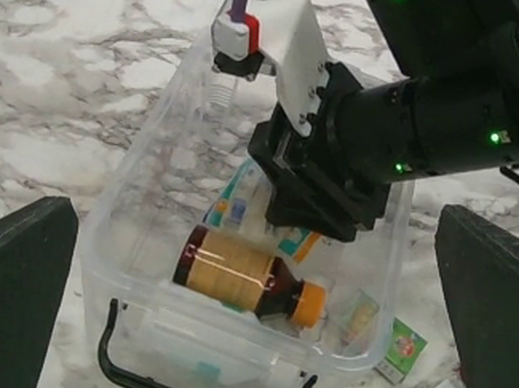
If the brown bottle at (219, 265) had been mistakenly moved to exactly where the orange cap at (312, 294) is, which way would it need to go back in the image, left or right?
Left.
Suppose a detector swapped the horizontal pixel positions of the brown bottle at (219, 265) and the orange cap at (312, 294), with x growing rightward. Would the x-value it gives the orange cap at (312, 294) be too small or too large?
Too small.
